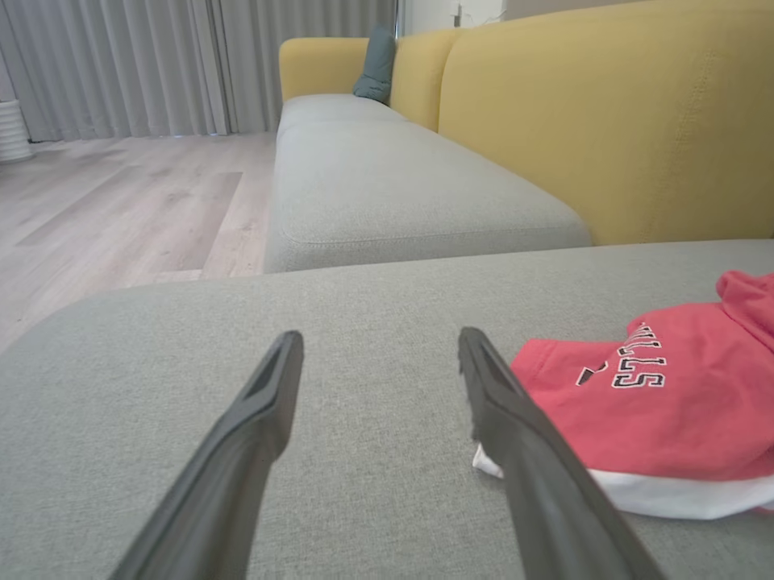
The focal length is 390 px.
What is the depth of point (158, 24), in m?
2.87
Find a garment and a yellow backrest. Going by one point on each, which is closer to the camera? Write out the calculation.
Garment: at (724, 412), depth ≈ 20.1 cm
Yellow backrest: at (649, 105), depth ≈ 59.1 cm
Compare the depths: 20.1 < 59.1
Closer to the camera: garment
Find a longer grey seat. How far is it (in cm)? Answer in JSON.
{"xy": [22, 492], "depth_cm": 20.9}
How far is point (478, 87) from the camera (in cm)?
117.2
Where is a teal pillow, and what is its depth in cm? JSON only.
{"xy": [373, 85], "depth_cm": 219.3}
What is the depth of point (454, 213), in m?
0.65
